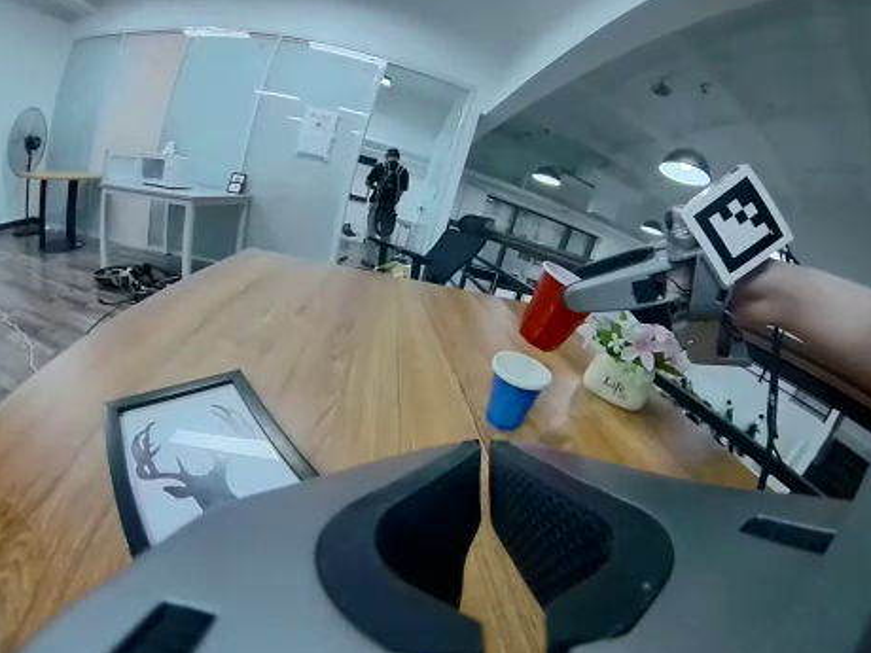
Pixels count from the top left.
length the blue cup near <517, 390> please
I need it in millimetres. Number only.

98

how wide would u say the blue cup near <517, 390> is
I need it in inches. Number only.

2.4

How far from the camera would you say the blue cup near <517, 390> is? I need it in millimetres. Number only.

322

